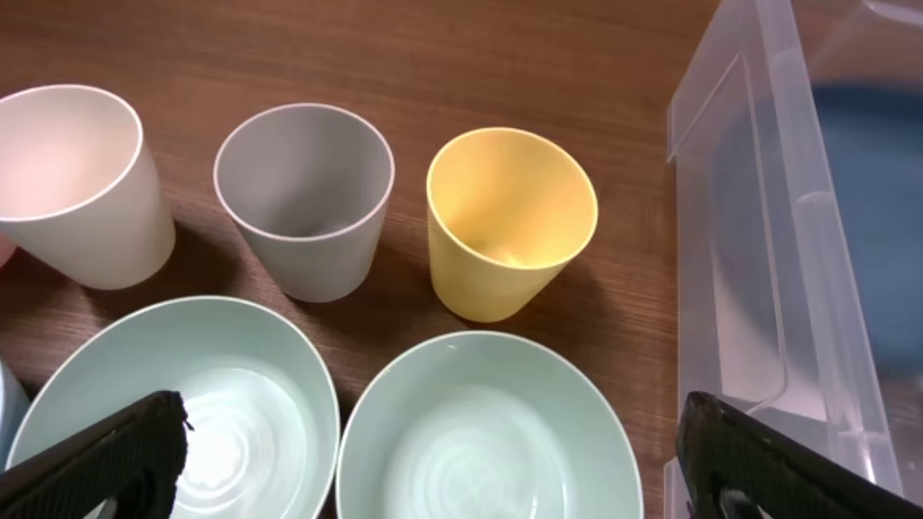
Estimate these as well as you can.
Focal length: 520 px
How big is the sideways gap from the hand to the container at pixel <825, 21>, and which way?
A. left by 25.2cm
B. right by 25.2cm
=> B.
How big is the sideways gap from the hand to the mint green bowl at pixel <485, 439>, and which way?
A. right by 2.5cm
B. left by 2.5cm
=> A.
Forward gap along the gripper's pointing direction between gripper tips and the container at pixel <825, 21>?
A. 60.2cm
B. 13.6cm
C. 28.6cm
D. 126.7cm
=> C.
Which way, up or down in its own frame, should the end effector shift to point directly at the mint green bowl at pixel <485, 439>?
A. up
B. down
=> B.
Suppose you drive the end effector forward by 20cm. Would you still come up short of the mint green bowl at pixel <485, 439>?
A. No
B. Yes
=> A.
